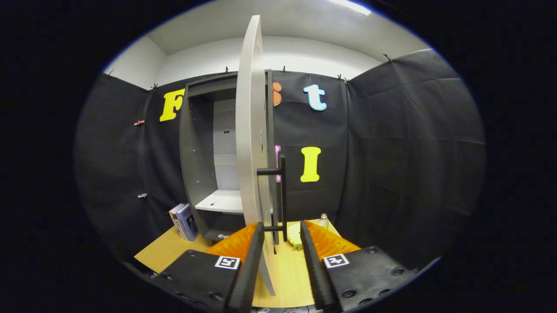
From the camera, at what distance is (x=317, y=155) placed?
0.433m

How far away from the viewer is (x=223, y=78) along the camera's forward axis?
0.592ft

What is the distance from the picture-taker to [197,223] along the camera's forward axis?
0.201 meters

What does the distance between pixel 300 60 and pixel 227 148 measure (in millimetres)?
434

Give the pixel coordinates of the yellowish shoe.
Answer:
(295,235)

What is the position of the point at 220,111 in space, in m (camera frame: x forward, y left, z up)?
(0.275, 0.136, 0.129)

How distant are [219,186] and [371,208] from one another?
42.4 centimetres

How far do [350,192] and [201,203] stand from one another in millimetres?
437

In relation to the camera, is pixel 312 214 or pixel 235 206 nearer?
pixel 235 206

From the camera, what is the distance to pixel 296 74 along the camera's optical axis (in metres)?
0.385

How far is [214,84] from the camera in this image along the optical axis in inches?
7.27

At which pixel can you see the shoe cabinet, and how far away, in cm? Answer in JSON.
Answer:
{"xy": [198, 165], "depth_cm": 22.9}

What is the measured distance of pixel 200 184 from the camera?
0.231 meters

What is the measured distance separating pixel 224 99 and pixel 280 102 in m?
0.186

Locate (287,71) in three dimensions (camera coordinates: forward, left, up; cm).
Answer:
(37.9, -1.8, 34.5)

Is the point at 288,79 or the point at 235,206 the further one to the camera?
the point at 288,79

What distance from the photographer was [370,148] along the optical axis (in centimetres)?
35.8

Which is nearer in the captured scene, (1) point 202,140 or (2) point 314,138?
(1) point 202,140

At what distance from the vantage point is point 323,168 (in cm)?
44.2
